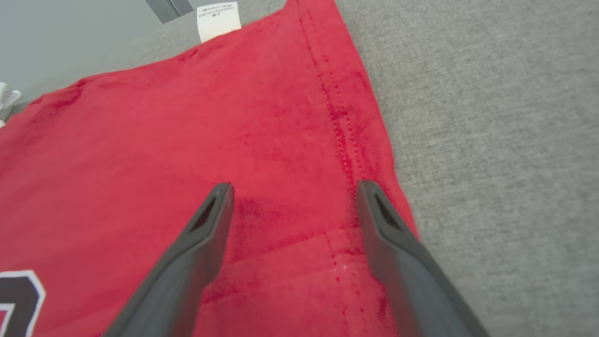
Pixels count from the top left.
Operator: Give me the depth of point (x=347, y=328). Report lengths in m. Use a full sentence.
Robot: Point (x=347, y=328) has a depth from the camera of 0.084 meters.
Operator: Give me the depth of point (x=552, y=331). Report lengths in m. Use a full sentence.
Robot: Point (x=552, y=331) has a depth from the camera of 0.072 meters.
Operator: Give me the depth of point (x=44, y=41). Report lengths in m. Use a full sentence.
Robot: Point (x=44, y=41) has a depth from the camera of 0.620 meters.
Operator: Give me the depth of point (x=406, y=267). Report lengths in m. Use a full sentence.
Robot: Point (x=406, y=267) has a depth from the camera of 0.073 meters.
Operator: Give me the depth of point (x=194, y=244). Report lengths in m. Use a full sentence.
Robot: Point (x=194, y=244) has a depth from the camera of 0.080 meters.
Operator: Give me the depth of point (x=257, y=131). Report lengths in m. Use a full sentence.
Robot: Point (x=257, y=131) has a depth from the camera of 0.135 meters.
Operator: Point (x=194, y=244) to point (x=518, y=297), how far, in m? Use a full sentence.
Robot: From point (x=194, y=244) to point (x=518, y=297) it is 0.083 meters.
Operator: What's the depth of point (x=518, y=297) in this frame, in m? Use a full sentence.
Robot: The depth of point (x=518, y=297) is 0.077 meters.
